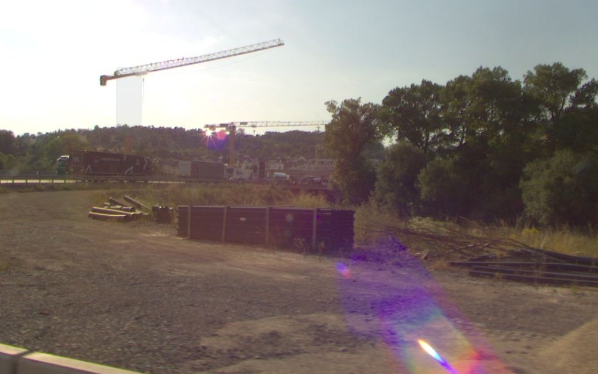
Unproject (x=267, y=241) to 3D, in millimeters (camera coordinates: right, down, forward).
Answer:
(-872, 1461, 15661)

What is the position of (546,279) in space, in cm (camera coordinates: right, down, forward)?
(453, 163, 1067)

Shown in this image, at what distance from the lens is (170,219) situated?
26574mm

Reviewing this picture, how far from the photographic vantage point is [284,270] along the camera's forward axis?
11665mm

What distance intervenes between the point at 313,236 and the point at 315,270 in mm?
2911

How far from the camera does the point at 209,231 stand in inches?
677

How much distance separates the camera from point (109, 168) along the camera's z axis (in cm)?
7857

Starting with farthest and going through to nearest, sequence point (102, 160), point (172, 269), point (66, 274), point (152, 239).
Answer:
point (102, 160)
point (152, 239)
point (172, 269)
point (66, 274)

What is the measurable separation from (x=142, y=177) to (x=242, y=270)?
68926 mm

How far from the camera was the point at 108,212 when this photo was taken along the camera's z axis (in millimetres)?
30703

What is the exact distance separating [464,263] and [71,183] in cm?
5588

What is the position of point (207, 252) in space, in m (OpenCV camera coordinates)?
(-2.29, 1.58, 14.14)

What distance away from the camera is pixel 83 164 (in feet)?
241

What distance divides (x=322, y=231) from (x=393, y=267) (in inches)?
107

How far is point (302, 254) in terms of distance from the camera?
14.3 m

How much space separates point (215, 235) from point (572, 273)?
9669mm

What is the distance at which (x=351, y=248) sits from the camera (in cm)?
1513

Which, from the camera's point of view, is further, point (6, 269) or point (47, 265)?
point (47, 265)

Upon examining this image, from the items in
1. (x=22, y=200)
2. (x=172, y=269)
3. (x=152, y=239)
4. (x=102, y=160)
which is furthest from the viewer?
(x=102, y=160)

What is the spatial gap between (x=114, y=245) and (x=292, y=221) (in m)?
4.79

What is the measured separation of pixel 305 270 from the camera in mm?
11685

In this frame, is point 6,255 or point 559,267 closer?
point 559,267

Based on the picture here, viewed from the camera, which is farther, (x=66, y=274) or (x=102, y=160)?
(x=102, y=160)
